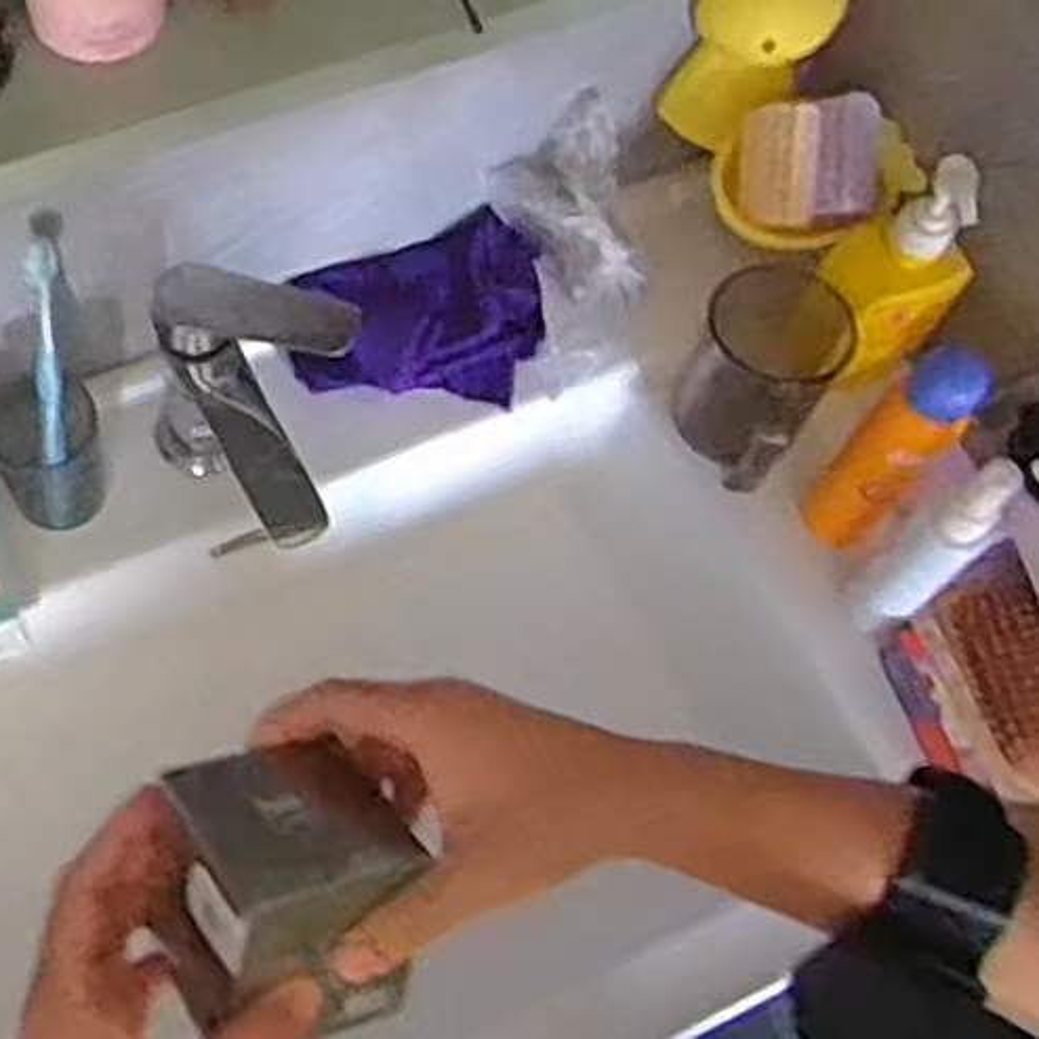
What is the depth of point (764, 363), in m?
0.750
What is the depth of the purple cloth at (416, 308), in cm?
82.1
